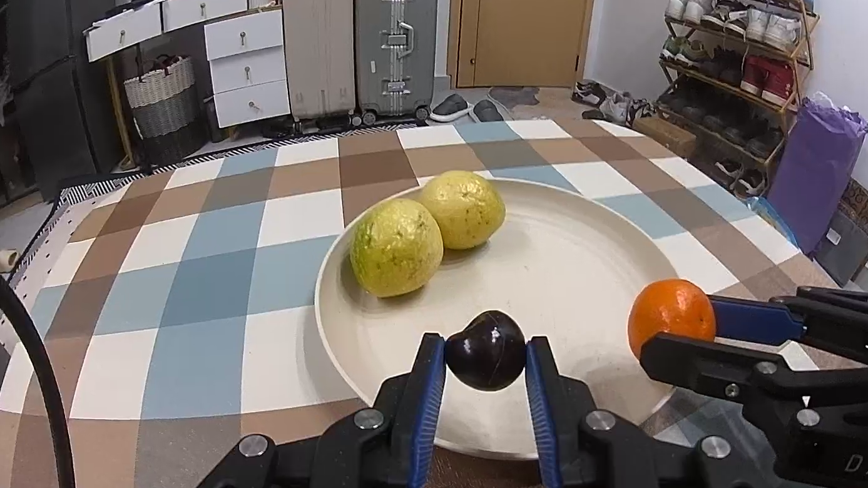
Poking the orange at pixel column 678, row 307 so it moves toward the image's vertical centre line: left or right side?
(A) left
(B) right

(B)

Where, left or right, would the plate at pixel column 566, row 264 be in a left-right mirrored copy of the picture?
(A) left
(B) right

(A)

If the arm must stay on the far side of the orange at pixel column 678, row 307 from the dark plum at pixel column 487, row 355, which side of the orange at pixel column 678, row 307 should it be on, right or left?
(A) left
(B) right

(B)

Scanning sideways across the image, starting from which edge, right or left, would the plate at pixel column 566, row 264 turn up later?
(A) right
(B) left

(B)

